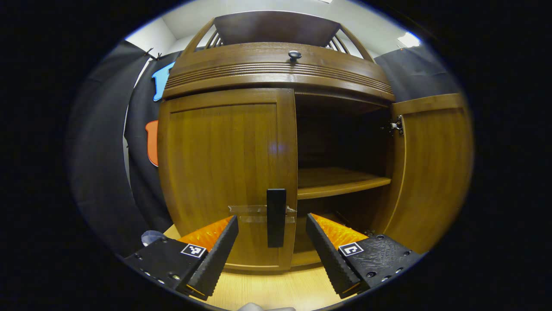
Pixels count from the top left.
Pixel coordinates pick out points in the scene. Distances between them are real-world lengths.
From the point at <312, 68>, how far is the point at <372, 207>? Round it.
17 inches
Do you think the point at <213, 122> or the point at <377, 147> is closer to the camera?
the point at <213, 122>
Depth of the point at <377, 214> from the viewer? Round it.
11 inches
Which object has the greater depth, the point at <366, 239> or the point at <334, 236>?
the point at <334, 236>
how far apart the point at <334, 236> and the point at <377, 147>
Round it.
13 inches
